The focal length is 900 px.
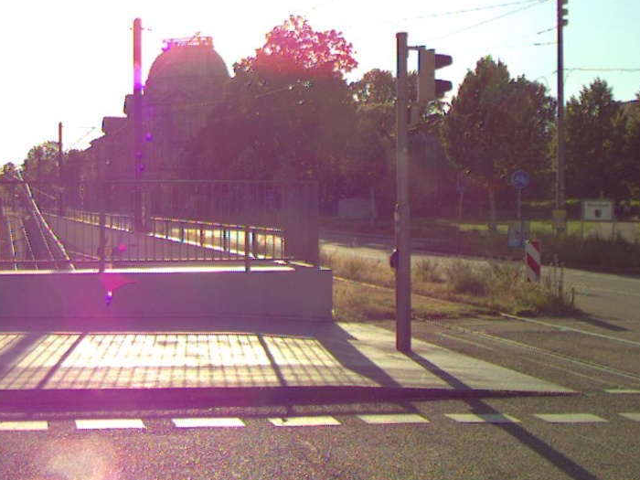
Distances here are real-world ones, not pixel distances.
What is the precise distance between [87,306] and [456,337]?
452cm

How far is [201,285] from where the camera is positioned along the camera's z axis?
11977 mm

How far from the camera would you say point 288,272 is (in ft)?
40.6

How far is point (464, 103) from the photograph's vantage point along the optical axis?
41214 mm

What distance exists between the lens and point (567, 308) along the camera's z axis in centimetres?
1422

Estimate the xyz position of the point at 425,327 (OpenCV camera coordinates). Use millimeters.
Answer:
(1224, 1033, 11693)

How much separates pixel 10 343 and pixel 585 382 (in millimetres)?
5155

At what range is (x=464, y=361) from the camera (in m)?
8.90

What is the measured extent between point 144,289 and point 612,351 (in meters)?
5.46

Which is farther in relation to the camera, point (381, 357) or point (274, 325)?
point (274, 325)

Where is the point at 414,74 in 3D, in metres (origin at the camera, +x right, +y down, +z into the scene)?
(0.97, -1.73, 10.07)

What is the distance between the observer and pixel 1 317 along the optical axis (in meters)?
9.95

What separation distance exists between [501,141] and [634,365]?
105ft

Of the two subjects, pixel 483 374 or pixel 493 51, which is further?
pixel 493 51

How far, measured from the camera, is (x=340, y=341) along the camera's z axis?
960 centimetres

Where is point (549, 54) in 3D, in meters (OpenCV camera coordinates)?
(10.82, -8.75, 46.63)

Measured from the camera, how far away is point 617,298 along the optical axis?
16.1 metres

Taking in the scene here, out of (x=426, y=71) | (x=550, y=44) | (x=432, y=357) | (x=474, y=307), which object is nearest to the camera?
(x=432, y=357)

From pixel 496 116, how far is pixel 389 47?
31.8 metres

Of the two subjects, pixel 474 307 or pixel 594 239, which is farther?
pixel 594 239

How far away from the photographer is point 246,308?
12.1 meters

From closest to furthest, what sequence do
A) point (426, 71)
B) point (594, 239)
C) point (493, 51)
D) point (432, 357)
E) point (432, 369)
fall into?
1. point (432, 369)
2. point (432, 357)
3. point (426, 71)
4. point (594, 239)
5. point (493, 51)

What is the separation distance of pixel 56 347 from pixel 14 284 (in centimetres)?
345
